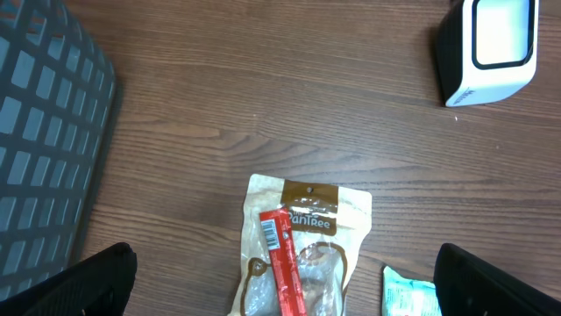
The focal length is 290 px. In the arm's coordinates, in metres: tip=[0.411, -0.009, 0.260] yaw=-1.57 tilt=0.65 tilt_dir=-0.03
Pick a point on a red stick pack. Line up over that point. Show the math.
Red stick pack: at (275, 219)
Where the gripper would land: (274, 229)
Offset right in the picture ≈ 0.001 m
Offset up in the picture ≈ 0.010 m
Picture right, in the arm's axes = (cos(yaw), sin(yaw)) = (cos(-1.57), sin(-1.57)) = (0.001, -1.000)
Picture up, in the arm's axes = (-sin(yaw), cos(yaw)) = (1.000, 0.001)
Move = offset right × picture right + offset up × picture up = 0.001 × (0.001, -1.000) + 0.010 × (1.000, 0.001) = (0.010, -0.001) m
Goal = tip + move = (0.411, -0.009) + (0.010, -0.001) = (0.421, -0.010) m
Length of the move = √(0.010² + (-0.001)²) = 0.010 m
Lined up already (within 0.02 m)? 0.010 < 0.02, so yes
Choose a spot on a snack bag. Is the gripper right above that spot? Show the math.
Snack bag: at (330, 209)
Where the gripper would land: (274, 229)
Offset right in the picture ≈ 0.066 m
Offset up in the picture ≈ 0.023 m
Picture right, in the arm's axes = (cos(yaw), sin(yaw)) = (cos(-1.57), sin(-1.57)) = (0.001, -1.000)
Picture up, in the arm's axes = (-sin(yaw), cos(yaw)) = (1.000, 0.001)
Move = offset right × picture right + offset up × picture up = 0.066 × (0.001, -1.000) + 0.023 × (1.000, 0.001) = (0.023, -0.066) m
Goal = tip + move = (0.411, -0.009) + (0.023, -0.066) = (0.434, -0.075) m
Length of the move = √(0.023² + (-0.066)²) = 0.070 m
Lined up (within 0.02 m)? 0.070 ≥ 0.02, so no
